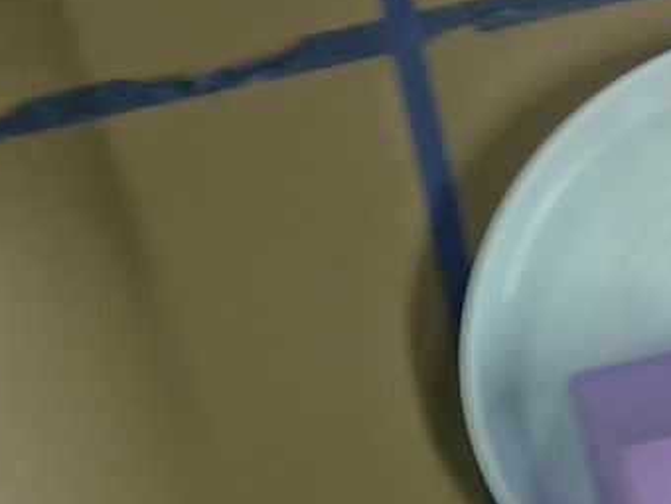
camera range to the point at (427, 64) (centimetres) = 28
camera-to-point at (423, 48) distance (centimetres) = 28
the point at (320, 192) camera distance (centimetres) = 28
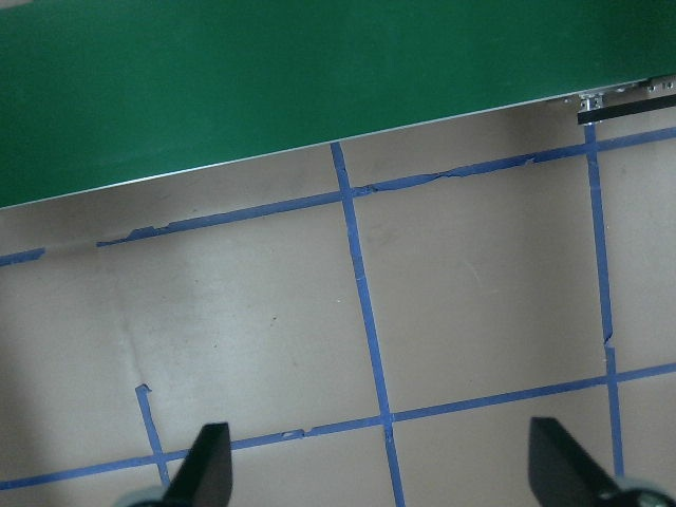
camera range to the point at (573, 218) (centimetres) = 48
camera-to-point at (171, 82) distance (centimetres) = 38
the point at (202, 20) camera distance (centimetres) = 38
